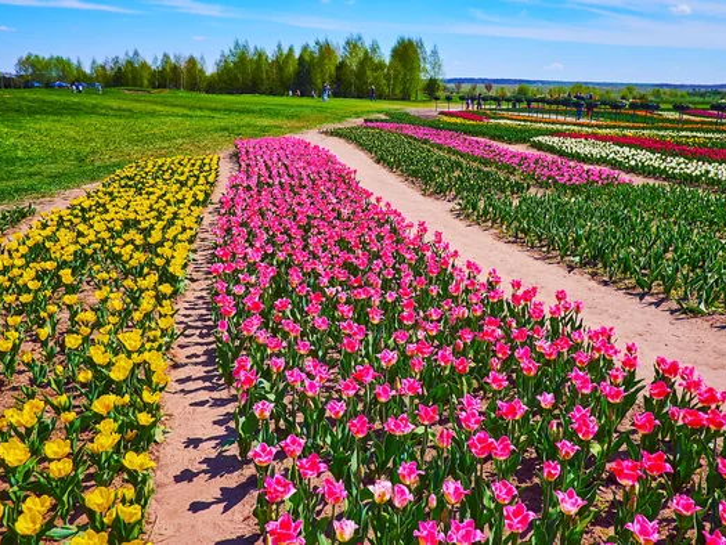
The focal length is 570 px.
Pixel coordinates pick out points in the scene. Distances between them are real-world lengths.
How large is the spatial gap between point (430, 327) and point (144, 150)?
22.2 metres

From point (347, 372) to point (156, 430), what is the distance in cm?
160

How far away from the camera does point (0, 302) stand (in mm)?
6589

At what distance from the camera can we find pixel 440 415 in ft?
15.8

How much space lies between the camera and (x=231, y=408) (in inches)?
200

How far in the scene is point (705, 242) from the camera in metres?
9.01

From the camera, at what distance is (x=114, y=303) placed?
5.78 meters

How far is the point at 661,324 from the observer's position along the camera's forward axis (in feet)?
22.8

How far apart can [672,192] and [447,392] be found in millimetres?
11821

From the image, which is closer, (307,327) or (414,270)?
(307,327)

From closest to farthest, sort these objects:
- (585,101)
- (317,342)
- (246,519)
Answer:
(246,519), (317,342), (585,101)

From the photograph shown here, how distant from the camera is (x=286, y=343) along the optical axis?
5.96m

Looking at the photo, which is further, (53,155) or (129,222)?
(53,155)

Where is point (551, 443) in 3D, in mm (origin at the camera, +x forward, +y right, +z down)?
(3821, 1269, 1152)

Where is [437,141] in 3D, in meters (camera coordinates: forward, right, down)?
(24.87, 3.26, -5.69)

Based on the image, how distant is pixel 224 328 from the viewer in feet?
18.0

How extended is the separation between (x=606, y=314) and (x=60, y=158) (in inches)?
896

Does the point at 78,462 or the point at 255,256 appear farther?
the point at 255,256

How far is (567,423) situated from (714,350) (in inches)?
130

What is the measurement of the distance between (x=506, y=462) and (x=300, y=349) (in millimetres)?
1997

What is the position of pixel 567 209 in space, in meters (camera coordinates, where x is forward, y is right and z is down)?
(11.94, 4.32, -1.33)

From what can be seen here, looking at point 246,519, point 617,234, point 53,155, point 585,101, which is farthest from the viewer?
point 585,101

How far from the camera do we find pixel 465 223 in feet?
41.1
